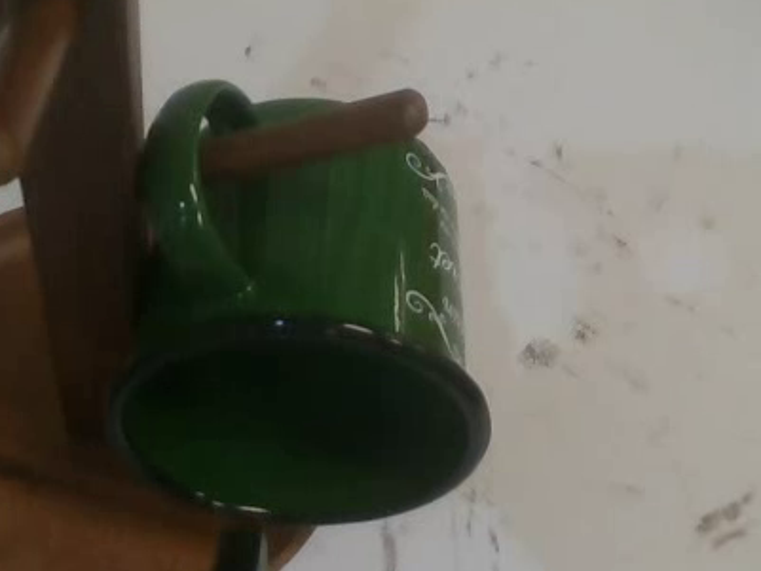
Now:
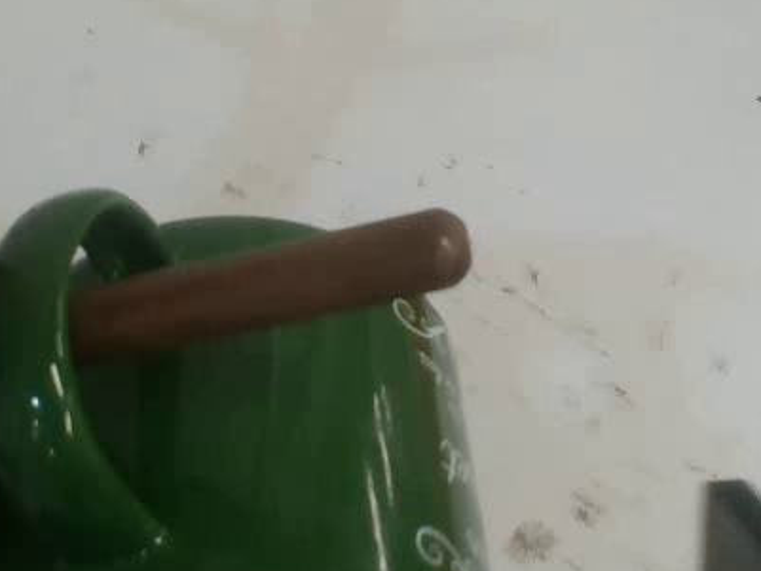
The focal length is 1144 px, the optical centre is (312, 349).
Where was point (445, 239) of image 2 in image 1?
[411, 107]
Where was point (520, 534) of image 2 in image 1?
[531, 347]
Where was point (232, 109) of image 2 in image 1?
[320, 17]
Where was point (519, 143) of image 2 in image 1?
[555, 42]
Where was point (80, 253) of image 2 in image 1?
[204, 121]
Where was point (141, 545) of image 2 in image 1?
[239, 290]
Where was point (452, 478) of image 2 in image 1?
[436, 266]
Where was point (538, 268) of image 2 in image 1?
[562, 145]
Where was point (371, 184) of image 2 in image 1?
[429, 78]
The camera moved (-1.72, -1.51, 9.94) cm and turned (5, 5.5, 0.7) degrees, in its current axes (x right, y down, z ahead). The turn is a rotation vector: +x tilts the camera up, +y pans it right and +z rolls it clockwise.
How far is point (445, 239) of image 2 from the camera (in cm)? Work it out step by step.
In image 1: (411, 107)
Lens distortion: small
With the camera's turn undone = (411, 107) rotated by (-5, -5.5, -0.7) degrees = (298, 210)
Disparity in x = 298 - 445 = -147 px
Pixels from centre = 298 - 312 = -14 px
Depth = (focal length * move right - pixels from centre * move ahead) / disparity = (1144 * (-1.72) - (-14) * 9.94) / (-147) = (-1967.68 - (-139.16)) / (-147) = -1828.52 / (-147) = 12.4 cm
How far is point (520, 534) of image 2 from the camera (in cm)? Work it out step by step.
In image 1: (531, 347)
Lens distortion: small
With the camera's turn undone = (531, 347) rotated by (-5, -5.5, -0.7) degrees = (420, 445)
Disparity in x = 420 - 520 = -100 px
Pixels from centre = 420 - 312 = 108 px
Depth = (focal length * move right - pixels from centre * move ahead) / disparity = (1144 * (-1.72) - 108 * 9.94) / (-100) = (-1967.68 - 1073.52) / (-100) = -3041.2 / (-100) = 30.4 cm
